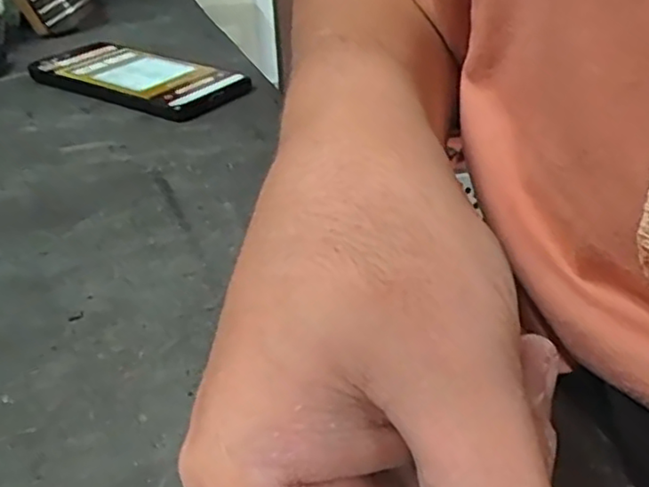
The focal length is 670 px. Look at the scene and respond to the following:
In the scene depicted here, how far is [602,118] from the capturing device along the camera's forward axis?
0.195 m

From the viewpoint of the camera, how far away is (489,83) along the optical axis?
25.8cm

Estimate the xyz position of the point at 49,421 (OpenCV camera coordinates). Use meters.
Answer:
(-0.089, 0.058, 0.218)

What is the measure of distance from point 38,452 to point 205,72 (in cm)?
32.9

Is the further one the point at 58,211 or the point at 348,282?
the point at 58,211

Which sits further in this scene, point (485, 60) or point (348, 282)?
point (485, 60)

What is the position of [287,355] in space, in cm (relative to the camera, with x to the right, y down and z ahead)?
(-0.7, 2.2, 13.4)

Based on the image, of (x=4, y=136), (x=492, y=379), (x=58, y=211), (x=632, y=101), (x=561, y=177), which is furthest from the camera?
(x=4, y=136)

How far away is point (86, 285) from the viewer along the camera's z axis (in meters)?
0.283

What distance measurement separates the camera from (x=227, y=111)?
45.1 cm

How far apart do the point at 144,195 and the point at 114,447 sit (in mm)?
169

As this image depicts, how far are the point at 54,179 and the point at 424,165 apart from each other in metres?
0.272

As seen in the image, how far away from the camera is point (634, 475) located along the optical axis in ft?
0.643

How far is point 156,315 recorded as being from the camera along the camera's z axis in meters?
0.263

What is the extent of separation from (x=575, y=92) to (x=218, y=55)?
0.566 m

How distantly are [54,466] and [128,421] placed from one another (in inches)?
1.00

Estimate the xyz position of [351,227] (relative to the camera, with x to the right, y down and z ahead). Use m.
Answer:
(0.006, -0.004, 0.143)

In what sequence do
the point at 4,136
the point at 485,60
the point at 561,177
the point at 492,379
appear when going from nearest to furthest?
the point at 492,379 → the point at 561,177 → the point at 485,60 → the point at 4,136

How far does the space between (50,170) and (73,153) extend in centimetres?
2.5

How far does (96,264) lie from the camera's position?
0.980 ft

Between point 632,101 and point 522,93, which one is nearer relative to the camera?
point 632,101

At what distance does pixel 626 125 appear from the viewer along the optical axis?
189mm

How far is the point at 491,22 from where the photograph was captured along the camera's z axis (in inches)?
9.56
